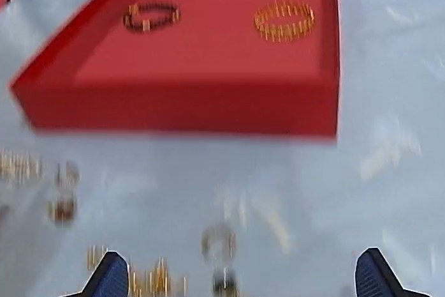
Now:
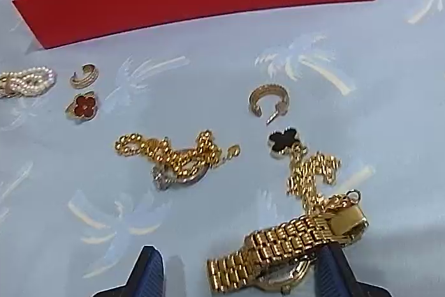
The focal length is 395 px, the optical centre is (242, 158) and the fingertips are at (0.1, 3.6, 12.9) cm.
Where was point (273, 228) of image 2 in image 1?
out of view
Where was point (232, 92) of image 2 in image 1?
[190, 224]
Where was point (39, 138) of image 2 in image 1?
[21, 232]
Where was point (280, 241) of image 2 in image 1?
out of view
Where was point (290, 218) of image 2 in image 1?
out of view
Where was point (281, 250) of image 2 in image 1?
out of view
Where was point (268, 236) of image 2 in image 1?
out of view
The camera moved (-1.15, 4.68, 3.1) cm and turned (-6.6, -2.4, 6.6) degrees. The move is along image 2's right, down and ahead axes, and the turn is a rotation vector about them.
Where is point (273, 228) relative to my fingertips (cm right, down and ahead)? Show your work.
In image 1: out of view, so can't triangulate
Depth ~ 12.8 cm
Right of the camera = (x - centre x) * depth / focal length = (273 - 242) * 12.8 / 395 = 1.0 cm
Down from the camera = (y - centre y) * depth / focal length = (228 - 158) * 12.8 / 395 = 2.3 cm
From the fingertips = (right, down, depth) - fingertips = (1.0, 2.3, 12.8) - (0.1, 3.6, 12.9) = (0.9, -1.3, -0.1) cm
If I closed now, would that point be between the fingertips? maybe
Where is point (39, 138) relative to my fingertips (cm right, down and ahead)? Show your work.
In image 1: (21, 232)
Lens distortion: too large to triangulate
Depth ~ 20.2 cm
Right of the camera ~ -11.4 cm
Down from the camera ~ -1.1 cm
From the fingertips = (right, down, depth) - fingertips = (-11.4, -1.1, 20.2) - (0.1, 3.6, 12.9) = (-11.5, -4.7, 7.3) cm
If I closed now, would that point be between the fingertips? no
